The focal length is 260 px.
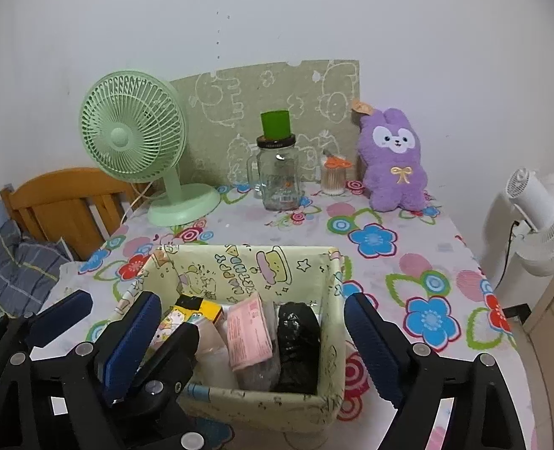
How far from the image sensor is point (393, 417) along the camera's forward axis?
0.577 ft

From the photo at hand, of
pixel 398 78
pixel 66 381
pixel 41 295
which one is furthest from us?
pixel 41 295

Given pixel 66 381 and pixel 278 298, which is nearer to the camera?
pixel 66 381

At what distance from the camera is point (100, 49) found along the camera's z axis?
0.44 m

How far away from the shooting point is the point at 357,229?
43.3cm

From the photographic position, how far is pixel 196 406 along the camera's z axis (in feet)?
0.52

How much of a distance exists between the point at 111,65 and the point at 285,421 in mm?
777

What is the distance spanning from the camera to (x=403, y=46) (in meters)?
0.41

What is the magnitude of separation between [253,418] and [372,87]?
59.6cm

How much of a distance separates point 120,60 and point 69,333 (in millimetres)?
624

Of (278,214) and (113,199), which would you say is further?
(113,199)

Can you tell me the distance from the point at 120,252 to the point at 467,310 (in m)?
0.58

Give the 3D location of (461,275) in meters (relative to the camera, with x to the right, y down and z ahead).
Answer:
(0.276, 0.073, 0.309)

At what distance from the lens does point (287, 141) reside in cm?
43.9

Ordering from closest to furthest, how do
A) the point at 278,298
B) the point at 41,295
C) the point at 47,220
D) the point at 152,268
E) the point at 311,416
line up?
the point at 311,416 < the point at 152,268 < the point at 278,298 < the point at 41,295 < the point at 47,220

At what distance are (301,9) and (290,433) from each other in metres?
0.67

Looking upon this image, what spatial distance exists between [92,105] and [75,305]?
0.38 m

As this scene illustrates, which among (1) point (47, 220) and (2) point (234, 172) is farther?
(1) point (47, 220)

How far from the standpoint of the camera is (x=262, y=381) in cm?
18.9

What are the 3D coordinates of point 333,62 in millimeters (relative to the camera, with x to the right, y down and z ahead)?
(127, -341, 464)

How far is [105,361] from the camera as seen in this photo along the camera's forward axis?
60 mm

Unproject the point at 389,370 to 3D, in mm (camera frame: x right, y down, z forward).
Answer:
(39, 48, 72)

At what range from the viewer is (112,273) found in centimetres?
38.5
